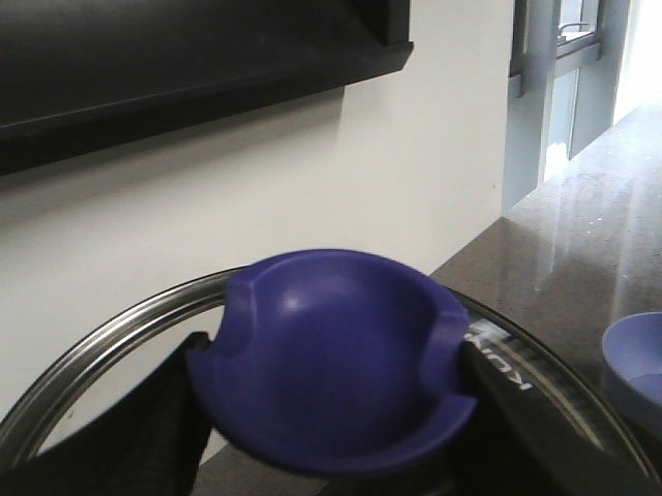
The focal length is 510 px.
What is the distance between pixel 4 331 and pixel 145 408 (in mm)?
270

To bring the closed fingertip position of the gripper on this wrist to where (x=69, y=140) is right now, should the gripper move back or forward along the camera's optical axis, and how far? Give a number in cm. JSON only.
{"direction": "forward", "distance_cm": 13.0}

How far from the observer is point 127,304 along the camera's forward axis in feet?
1.186

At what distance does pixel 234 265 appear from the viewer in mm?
431

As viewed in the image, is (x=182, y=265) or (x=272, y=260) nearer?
(x=272, y=260)

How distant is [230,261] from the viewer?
1.401 feet

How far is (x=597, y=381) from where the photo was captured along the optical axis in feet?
1.631

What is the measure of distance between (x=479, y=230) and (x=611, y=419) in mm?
675

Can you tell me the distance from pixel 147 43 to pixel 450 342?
0.809 ft

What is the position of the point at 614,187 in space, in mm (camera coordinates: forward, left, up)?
(925, -509, 72)

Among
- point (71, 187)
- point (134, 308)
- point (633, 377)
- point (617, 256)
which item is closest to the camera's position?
point (134, 308)

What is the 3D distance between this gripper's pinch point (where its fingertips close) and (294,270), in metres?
0.025

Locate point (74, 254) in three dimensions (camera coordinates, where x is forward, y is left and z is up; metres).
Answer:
(0.326, 0.163, -0.017)

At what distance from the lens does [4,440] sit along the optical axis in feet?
0.224

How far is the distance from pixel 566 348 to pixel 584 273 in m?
0.172

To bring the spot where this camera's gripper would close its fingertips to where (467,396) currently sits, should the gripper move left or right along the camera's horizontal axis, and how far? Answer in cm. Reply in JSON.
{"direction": "right", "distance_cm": 2.8}

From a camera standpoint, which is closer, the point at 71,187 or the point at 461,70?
the point at 71,187

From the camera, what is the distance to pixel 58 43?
249 mm

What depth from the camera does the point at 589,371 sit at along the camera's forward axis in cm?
51.1

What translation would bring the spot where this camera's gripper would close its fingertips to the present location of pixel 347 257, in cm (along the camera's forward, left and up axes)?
(1.1, -0.4, 2.5)

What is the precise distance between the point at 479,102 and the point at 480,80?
3.1 centimetres

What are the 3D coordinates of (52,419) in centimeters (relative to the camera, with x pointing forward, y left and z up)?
(7.5, 4.0, -2.8)

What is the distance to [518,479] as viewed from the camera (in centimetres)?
9.0

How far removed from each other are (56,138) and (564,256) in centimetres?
66.5

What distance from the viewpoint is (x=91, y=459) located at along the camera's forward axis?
0.072m

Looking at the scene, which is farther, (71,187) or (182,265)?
(182,265)

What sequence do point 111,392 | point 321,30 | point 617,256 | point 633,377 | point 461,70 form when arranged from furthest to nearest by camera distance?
point 617,256
point 461,70
point 633,377
point 321,30
point 111,392
